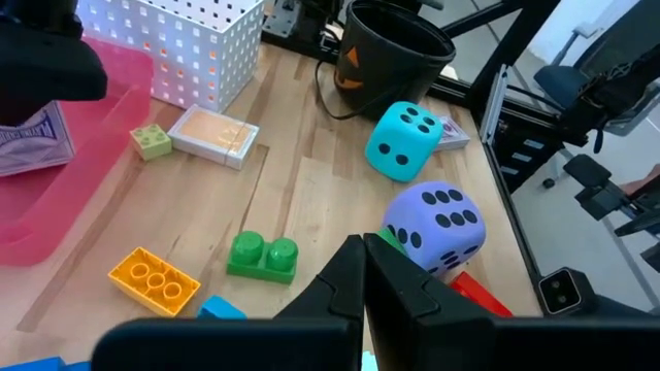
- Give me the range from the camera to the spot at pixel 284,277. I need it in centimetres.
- Around 31.4 centimetres.
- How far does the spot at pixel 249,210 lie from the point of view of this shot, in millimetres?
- About 367 millimetres.
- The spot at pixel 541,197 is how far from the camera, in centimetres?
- The camera is 212.4 centimetres from the spot at pixel 541,197.
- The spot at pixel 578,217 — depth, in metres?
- About 2.089 metres from the camera.
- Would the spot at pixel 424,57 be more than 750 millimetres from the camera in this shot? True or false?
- False
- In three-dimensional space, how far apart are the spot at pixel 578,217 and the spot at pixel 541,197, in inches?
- It comes to 9.8 inches.
